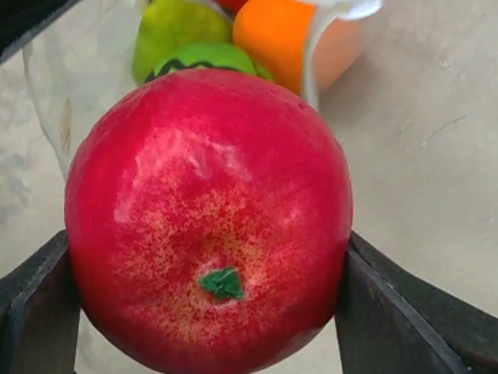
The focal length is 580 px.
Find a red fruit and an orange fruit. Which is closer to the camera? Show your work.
Red fruit: pixel (208, 191), depth ≈ 11.2 cm
Orange fruit: pixel (271, 20), depth ≈ 32.1 cm
Depths: 11.2 < 32.1
Closer to the camera: red fruit
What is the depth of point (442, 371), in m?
0.075
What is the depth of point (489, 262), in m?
0.319
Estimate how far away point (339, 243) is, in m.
0.124
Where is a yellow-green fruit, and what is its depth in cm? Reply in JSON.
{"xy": [180, 23], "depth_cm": 33.4}
